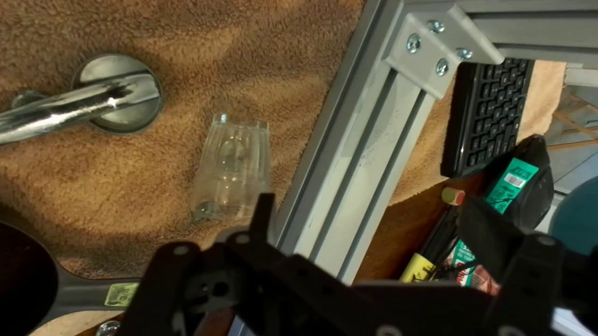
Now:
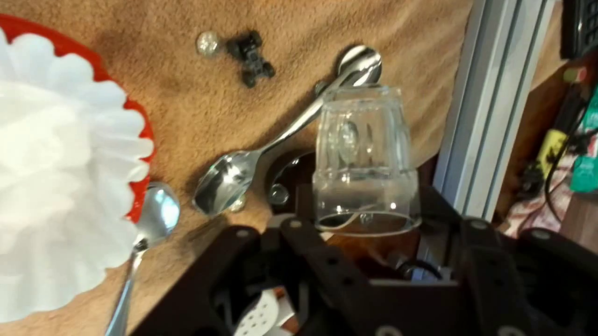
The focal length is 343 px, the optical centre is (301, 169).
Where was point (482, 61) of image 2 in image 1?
[331, 145]
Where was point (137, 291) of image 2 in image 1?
out of view
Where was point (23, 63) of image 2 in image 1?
out of view
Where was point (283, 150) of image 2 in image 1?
out of view
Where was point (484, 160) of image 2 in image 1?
hidden
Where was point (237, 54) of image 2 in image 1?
out of view
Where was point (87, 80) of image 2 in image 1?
out of view
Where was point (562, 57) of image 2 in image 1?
[442, 172]
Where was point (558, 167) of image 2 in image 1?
hidden
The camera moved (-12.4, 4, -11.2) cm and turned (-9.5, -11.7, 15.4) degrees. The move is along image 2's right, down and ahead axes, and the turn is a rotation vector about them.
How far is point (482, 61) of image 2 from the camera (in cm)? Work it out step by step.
Match in image 1: (331, 145)
Lens distortion: small
Corrected for the turn = (331, 145) rotated by (9.5, 11.7, -15.4) degrees = (389, 68)
Disparity in x = 389 − 482 = -93 px
Pixels from centre = 389 − 301 = 88 px
Depth = (focal length × move right − pixels from centre × move ahead) / disparity = (343 × (-12.4) − 88 × (-11.2)) / (-93) = (-4253.2 − (-985.6)) / (-93) = -3267.6 / (-93) = 35.1 cm
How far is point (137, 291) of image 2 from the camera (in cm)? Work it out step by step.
Match in image 1: out of view, so can't triangulate
Depth ≈ 29.4 cm
